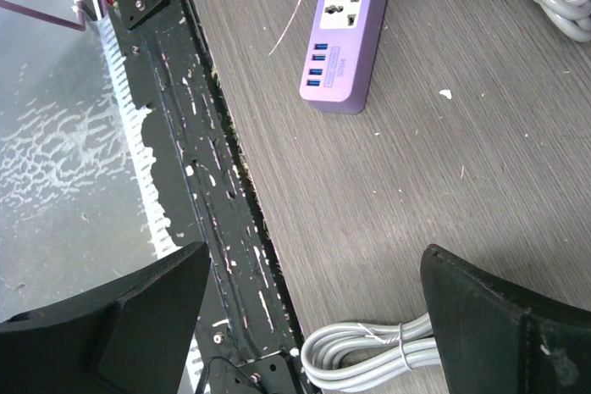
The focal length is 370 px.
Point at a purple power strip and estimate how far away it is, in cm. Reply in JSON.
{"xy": [349, 19], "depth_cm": 29.5}
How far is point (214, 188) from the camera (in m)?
0.373
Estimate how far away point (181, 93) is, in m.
0.404
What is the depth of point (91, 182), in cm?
44.8
